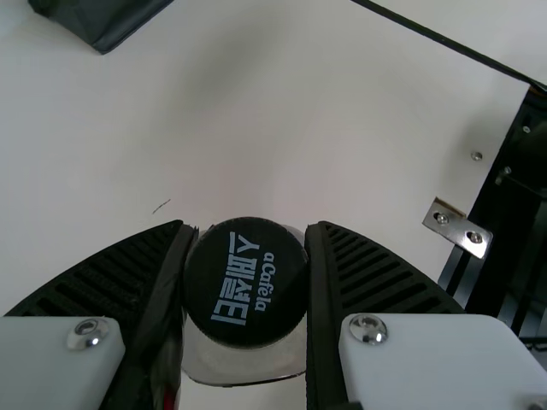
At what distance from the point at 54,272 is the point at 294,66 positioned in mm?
359

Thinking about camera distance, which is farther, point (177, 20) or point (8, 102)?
point (177, 20)

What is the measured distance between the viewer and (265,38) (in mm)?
446

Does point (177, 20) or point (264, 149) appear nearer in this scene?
point (264, 149)

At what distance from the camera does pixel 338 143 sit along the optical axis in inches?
15.33

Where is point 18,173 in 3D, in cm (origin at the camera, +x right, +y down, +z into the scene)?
(-27.7, -2.8, 35.7)

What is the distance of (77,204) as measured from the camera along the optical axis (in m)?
0.348

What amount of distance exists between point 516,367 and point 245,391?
278mm

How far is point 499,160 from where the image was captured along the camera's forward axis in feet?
1.286

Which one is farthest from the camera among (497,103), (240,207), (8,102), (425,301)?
(497,103)

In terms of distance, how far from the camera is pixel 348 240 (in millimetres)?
110

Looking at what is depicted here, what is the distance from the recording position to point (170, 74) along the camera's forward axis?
416mm

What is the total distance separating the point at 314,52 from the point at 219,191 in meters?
0.233

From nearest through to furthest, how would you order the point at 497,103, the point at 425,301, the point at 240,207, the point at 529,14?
the point at 425,301 → the point at 240,207 → the point at 497,103 → the point at 529,14

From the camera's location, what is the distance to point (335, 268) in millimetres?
97

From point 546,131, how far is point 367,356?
410 mm

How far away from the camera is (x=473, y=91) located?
0.429 meters

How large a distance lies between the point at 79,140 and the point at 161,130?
0.302 feet

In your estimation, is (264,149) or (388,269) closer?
(388,269)

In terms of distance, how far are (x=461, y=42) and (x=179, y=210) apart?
0.445m

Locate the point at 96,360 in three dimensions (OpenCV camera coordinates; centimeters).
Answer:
(-3.3, 3.0, 6.1)

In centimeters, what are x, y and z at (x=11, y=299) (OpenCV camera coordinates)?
(-24.6, 9.4, 31.0)

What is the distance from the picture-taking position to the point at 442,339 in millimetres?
65
